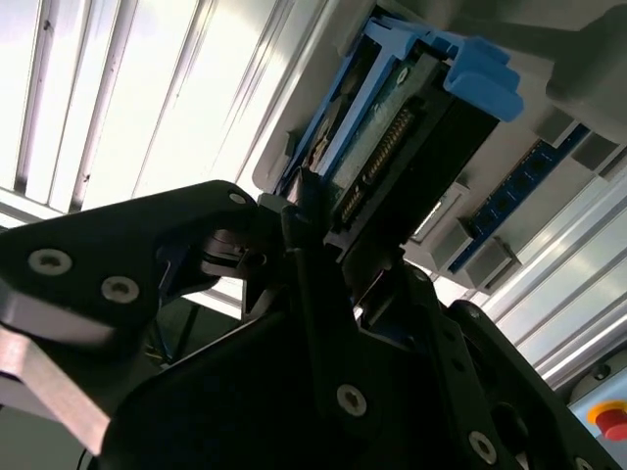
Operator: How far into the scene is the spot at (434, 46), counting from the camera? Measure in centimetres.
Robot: About 10.5 centimetres from the camera.
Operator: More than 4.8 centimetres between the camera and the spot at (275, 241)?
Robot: Yes
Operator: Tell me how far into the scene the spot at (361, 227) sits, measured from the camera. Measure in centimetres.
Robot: About 11.2 centimetres from the camera.
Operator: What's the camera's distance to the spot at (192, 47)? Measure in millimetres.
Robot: Somewhere near 236 millimetres.
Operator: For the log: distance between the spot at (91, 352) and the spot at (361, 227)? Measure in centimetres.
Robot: ~7.3 centimetres
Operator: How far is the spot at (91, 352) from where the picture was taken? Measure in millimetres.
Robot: 64 millimetres.
